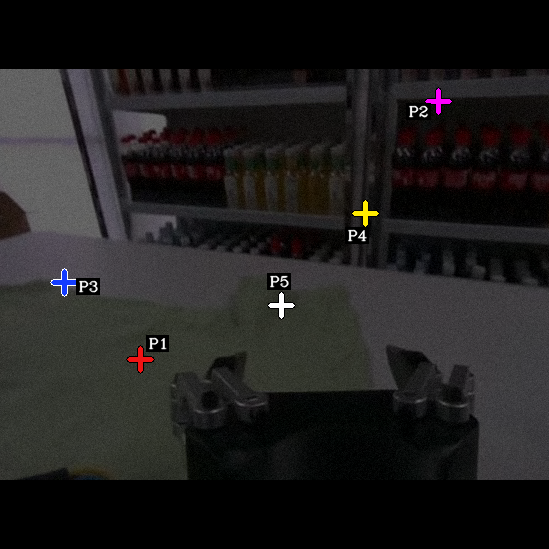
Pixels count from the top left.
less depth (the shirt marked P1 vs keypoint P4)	shirt marked P1
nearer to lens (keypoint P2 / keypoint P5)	keypoint P5
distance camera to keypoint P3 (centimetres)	63
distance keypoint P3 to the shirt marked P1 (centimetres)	30
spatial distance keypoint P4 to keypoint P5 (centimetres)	62
